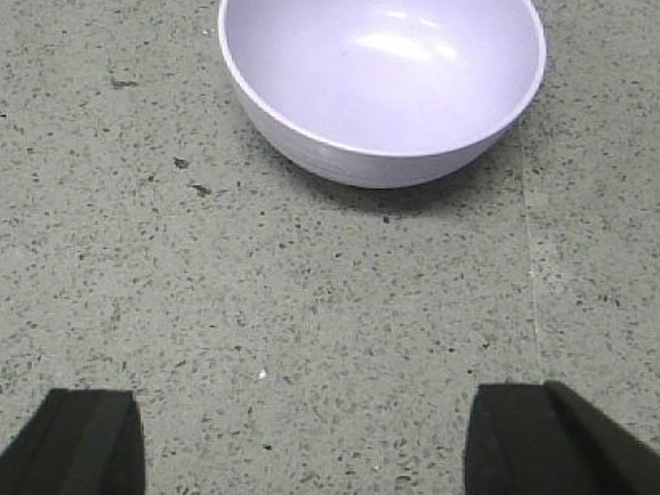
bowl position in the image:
(381, 42)
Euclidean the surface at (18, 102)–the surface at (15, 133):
18 mm
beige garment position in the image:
not in the image
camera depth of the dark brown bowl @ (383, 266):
no dark brown bowl visible
